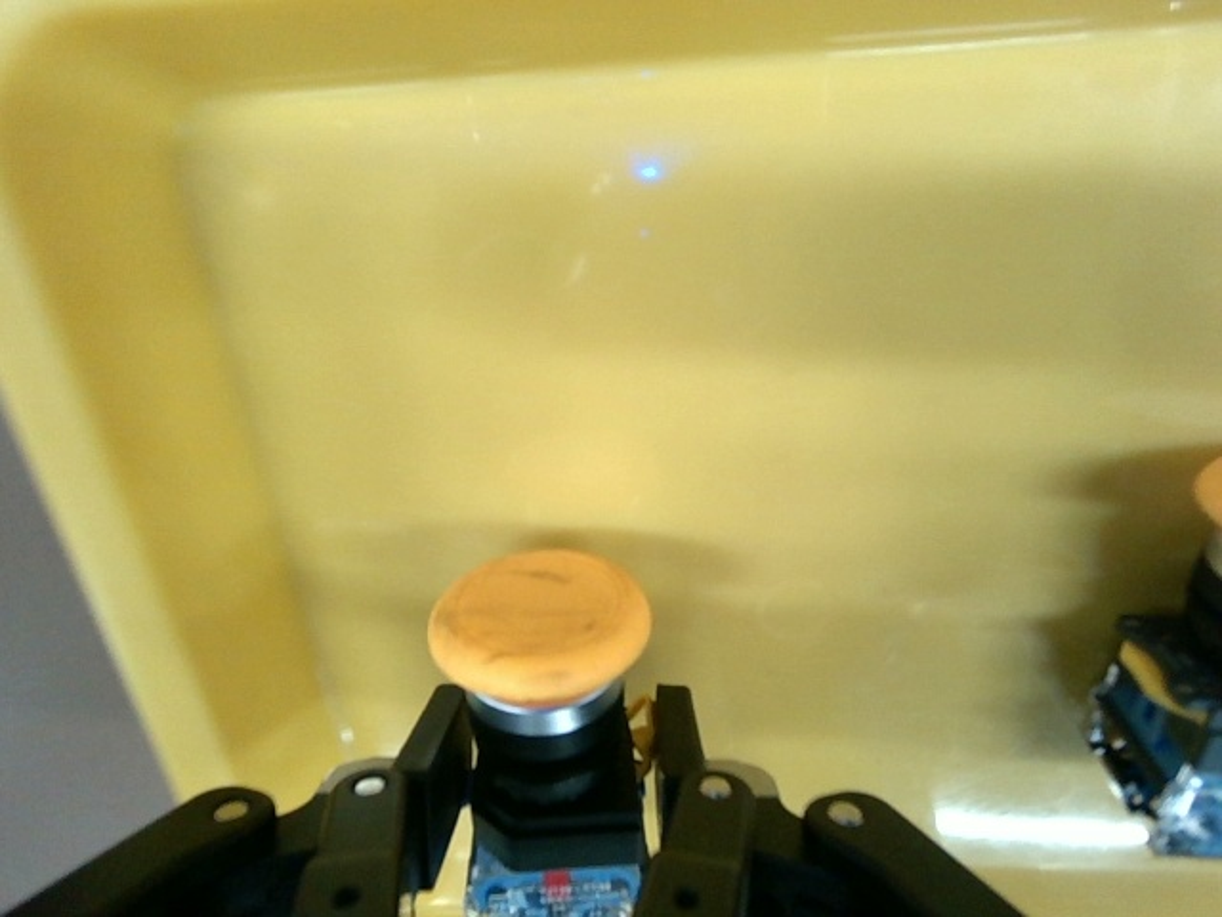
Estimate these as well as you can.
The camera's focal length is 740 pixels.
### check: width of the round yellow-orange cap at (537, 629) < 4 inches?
yes

